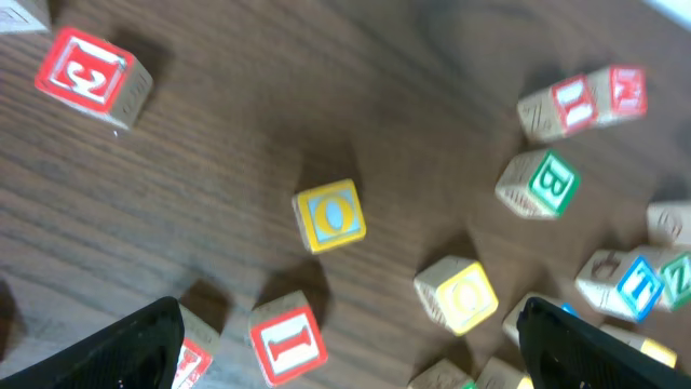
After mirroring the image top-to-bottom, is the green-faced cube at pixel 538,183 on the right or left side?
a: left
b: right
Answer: b
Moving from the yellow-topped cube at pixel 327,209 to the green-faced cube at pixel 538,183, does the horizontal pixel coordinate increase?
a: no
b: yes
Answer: b
